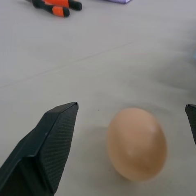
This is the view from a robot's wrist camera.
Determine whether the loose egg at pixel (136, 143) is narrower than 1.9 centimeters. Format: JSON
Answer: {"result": false}
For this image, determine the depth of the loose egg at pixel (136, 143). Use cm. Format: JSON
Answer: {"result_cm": 9.3}
